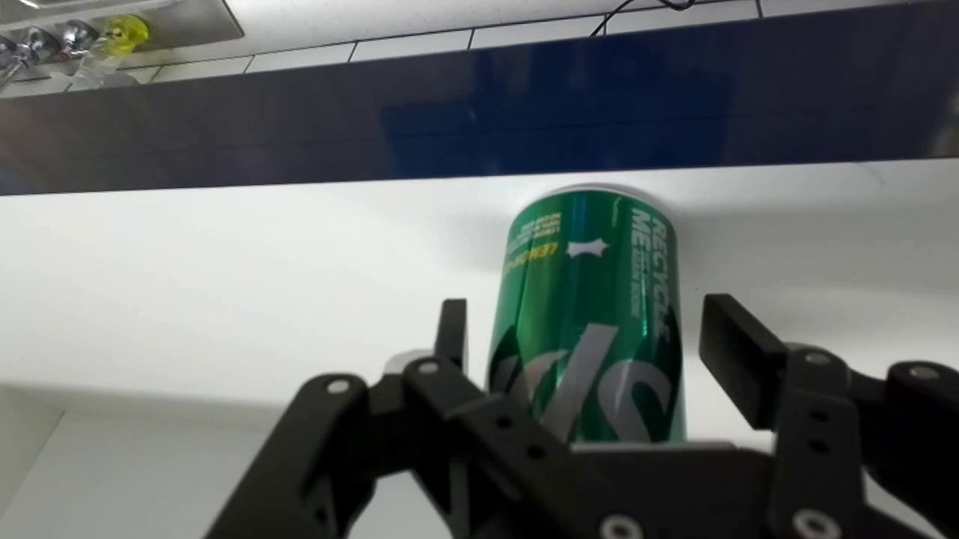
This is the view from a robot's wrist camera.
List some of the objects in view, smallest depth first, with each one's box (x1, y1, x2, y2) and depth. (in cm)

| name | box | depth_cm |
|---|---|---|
| green soda can | [488, 186, 685, 444] | 14.2 |
| yellow plastic knob | [102, 15, 149, 57] | 93.9 |

